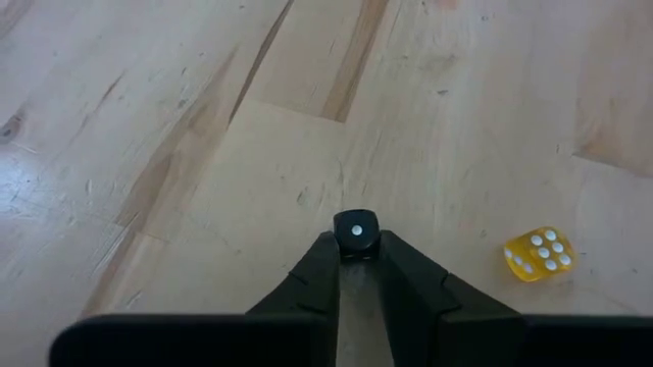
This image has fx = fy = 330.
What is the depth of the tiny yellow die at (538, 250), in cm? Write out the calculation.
Real size ≈ 1.4 cm
Opposite edges: (532, 230), (546, 277)
Size in the image = √((546 - 532)² + (277 - 230)²) = 49 px
Distance = focal length · real size / size in the image = 330 · 1.4 / 49 = 9.4 cm
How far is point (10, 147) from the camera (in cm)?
12.8
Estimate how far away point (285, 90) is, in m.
0.14
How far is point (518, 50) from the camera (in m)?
0.14
